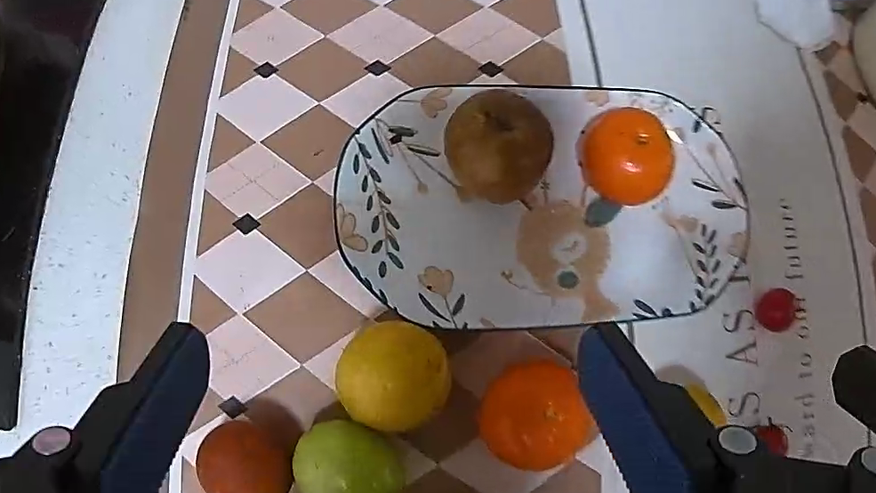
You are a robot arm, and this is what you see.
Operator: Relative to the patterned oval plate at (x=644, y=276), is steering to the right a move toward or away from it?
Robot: Toward
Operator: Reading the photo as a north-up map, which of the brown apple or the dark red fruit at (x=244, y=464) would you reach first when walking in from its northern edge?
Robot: The brown apple
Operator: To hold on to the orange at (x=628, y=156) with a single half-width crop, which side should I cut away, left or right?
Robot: Left
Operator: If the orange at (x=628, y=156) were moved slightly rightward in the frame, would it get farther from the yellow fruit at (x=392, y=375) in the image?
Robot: Yes
